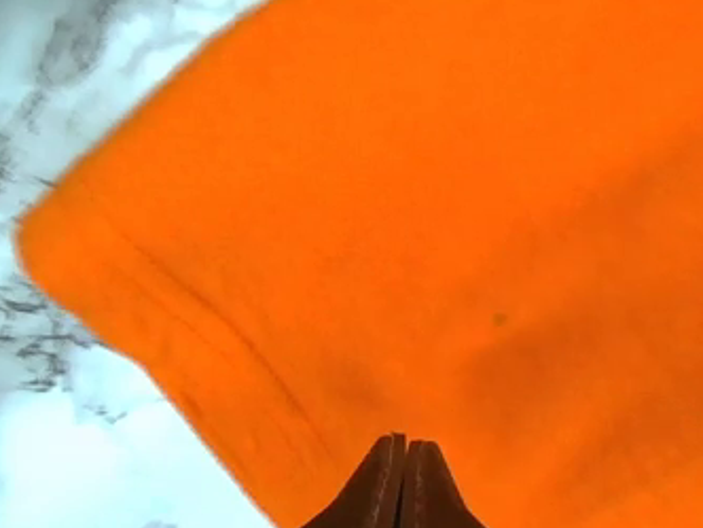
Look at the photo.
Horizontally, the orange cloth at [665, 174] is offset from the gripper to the right.
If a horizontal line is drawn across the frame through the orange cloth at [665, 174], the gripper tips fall below it.
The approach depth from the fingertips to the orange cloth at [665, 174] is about 0.05 metres.
